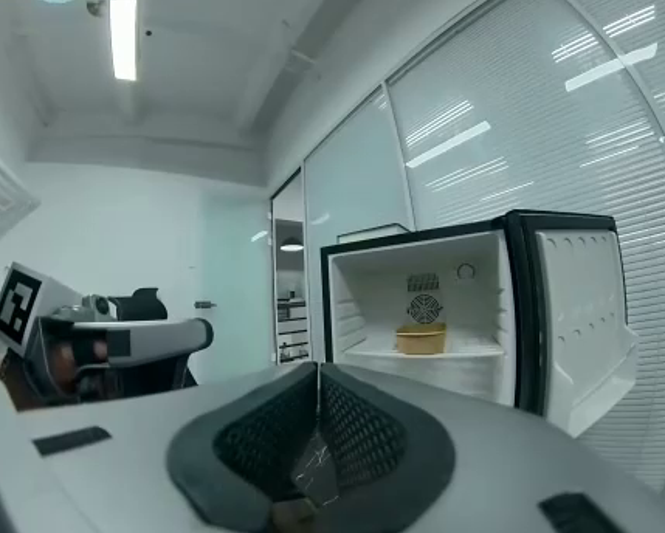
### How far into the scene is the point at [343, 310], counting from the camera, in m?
0.58 metres

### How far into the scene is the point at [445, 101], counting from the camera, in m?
0.94 metres

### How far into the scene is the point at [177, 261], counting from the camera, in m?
2.13 metres

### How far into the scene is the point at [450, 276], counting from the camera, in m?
0.61 metres

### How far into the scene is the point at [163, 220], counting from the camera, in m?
2.10 metres

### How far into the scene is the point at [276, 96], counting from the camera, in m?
2.33 metres

